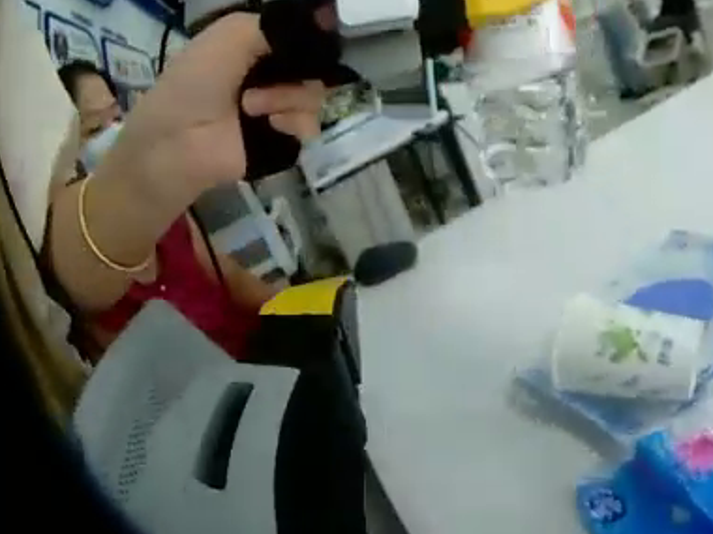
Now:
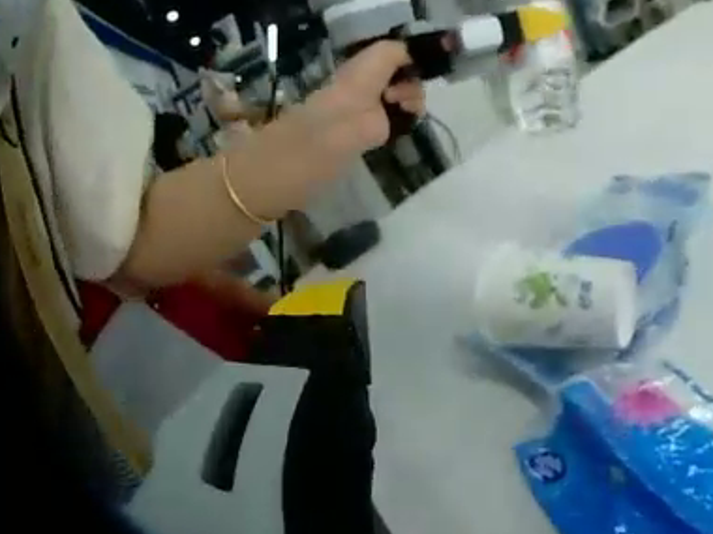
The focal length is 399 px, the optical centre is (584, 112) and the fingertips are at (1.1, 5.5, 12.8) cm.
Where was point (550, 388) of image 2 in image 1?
[622, 437]
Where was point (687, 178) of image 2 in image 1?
out of view
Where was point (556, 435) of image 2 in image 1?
[620, 479]
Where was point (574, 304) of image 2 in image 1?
[654, 360]
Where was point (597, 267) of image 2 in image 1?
[674, 325]
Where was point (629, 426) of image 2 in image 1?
[691, 471]
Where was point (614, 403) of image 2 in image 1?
[676, 451]
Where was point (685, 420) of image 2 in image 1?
out of view
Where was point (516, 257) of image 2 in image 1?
[595, 309]
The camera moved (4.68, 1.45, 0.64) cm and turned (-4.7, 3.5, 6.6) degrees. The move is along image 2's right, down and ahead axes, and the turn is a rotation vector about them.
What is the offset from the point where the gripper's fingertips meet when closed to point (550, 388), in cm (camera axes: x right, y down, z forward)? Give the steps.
Match in image 1: (622, 437)
Lens distortion: too large to triangulate
Estimated depth ≈ 18.4 cm
Right of the camera ≈ -1.9 cm
Down from the camera ≈ 15.6 cm
Offset = (right, down, depth) - fingertips = (-1.9, 15.6, 18.4) - (1.1, 5.5, 12.8) = (-3.0, 10.1, 5.6) cm
If I closed now, would that point be between the fingertips? no
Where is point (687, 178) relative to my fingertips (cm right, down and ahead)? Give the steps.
Match in image 1: out of view, so can't triangulate
Estimated depth ≈ 32.4 cm
Right of the camera ≈ 8.7 cm
Down from the camera ≈ 5.6 cm
Offset = (right, down, depth) - fingertips = (8.7, 5.6, 32.4) - (1.1, 5.5, 12.8) = (7.6, 0.1, 19.6) cm
If I closed now, would that point be between the fingertips? no
